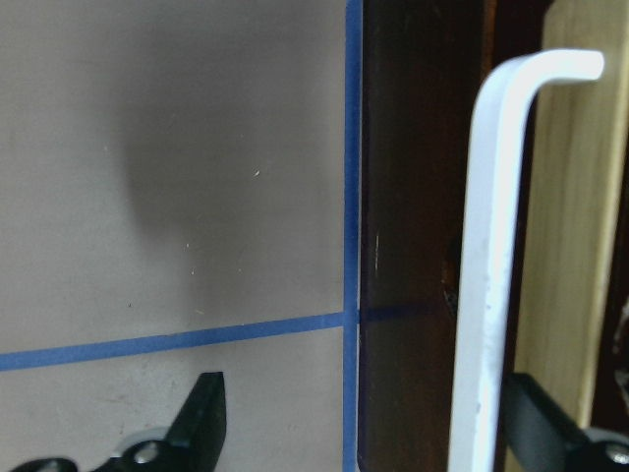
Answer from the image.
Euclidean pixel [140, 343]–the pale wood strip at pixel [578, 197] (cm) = 23.1
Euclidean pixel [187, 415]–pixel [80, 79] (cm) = 18.6
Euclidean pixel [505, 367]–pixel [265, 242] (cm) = 15.6
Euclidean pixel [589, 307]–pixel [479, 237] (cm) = 3.7
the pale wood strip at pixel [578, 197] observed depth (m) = 0.129
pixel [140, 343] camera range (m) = 0.261
